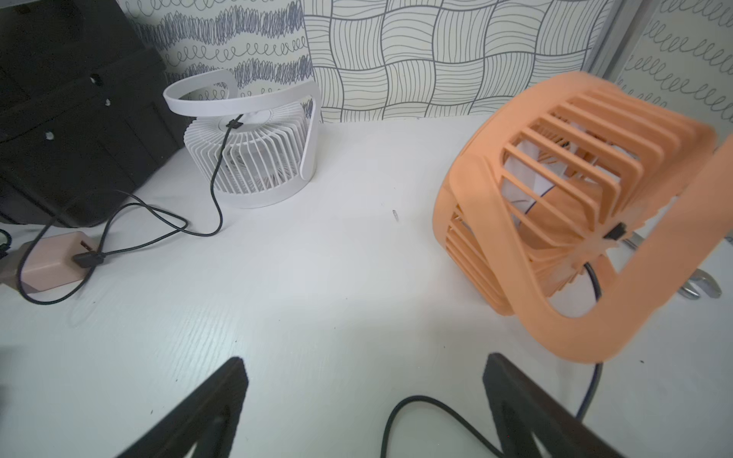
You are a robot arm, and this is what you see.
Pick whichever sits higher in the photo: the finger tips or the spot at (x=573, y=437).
the finger tips
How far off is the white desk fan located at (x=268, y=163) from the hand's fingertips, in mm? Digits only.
227
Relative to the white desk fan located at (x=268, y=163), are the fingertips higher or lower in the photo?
lower
